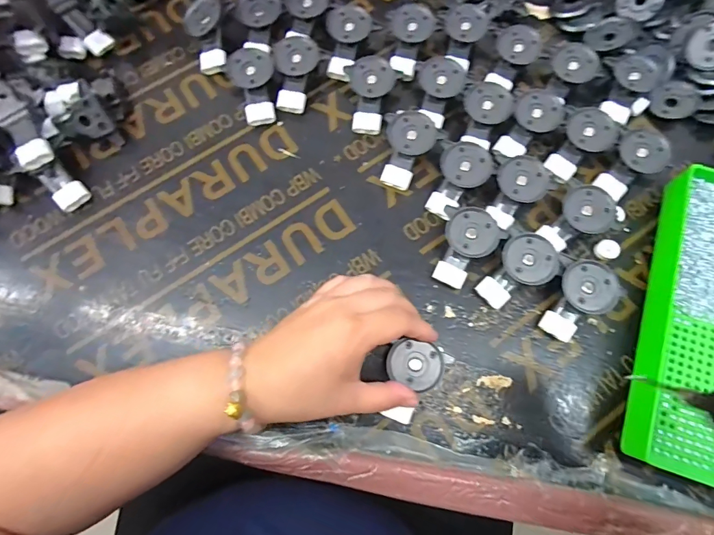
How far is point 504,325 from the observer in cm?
33.8

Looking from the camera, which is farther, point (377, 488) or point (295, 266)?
point (295, 266)

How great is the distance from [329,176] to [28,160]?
0.258 meters

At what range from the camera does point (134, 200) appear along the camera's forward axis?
1.204 ft

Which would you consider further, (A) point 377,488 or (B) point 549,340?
(B) point 549,340

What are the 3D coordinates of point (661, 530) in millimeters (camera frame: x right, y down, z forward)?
(222, 192, 286)

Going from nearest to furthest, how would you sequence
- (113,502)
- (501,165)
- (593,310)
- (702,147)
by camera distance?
1. (113,502)
2. (593,310)
3. (501,165)
4. (702,147)

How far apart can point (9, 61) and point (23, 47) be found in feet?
0.075

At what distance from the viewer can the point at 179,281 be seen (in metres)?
0.349

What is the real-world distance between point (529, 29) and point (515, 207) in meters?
0.181

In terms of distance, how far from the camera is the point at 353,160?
0.379 meters

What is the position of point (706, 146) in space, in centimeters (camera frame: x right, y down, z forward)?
(34.0, -11.8, 38.3)

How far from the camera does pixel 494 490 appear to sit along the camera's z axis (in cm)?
29.6

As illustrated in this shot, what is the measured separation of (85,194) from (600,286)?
1.494 ft

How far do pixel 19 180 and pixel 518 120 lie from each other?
1.520ft

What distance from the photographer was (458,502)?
29.5cm

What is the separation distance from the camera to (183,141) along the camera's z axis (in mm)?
382

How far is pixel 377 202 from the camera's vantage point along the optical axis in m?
0.370

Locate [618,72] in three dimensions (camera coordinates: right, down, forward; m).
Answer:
(0.246, -0.183, 0.369)

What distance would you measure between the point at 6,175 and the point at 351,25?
0.349 m

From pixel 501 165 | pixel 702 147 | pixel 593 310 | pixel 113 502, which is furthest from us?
pixel 702 147

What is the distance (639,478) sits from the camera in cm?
30.3

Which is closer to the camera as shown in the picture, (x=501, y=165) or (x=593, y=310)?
(x=593, y=310)
